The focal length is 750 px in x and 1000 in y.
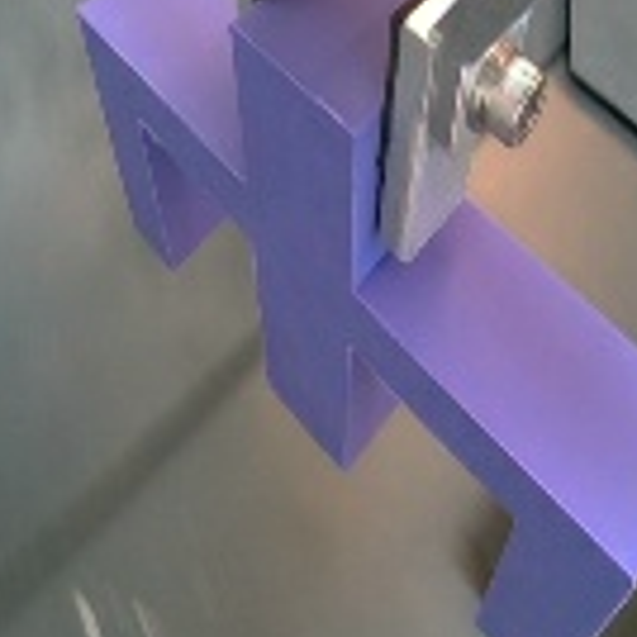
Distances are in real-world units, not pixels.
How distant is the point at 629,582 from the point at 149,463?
31.9 centimetres

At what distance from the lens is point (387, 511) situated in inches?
16.05

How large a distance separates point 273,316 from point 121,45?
0.222 ft

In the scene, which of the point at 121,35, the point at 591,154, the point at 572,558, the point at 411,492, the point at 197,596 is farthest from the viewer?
the point at 591,154

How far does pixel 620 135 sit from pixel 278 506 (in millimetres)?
317

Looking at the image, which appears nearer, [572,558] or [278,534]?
[572,558]

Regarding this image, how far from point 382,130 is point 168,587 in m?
0.296

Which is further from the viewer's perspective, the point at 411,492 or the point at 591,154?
the point at 591,154

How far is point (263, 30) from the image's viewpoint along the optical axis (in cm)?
14.1

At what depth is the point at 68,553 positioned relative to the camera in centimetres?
39.5

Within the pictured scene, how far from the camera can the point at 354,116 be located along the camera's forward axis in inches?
5.24

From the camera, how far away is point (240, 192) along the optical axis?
7.06 inches

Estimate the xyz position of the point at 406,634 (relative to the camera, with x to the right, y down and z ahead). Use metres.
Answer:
(0.044, 0.120, 0.380)

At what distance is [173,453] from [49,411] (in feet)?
0.231

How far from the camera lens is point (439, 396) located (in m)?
0.155

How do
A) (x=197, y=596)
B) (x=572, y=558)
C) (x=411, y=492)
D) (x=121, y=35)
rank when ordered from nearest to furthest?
(x=572, y=558) < (x=121, y=35) < (x=197, y=596) < (x=411, y=492)

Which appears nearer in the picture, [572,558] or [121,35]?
[572,558]

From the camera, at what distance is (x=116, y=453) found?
408 mm

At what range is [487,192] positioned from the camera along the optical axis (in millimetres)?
504

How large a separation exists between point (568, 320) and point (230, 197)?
3.22 inches

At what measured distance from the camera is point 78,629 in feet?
1.240

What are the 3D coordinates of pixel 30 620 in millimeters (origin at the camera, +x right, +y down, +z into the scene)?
(-147, 116, 379)

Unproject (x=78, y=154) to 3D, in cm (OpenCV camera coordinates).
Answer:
(-12.8, -6.6, 39.3)
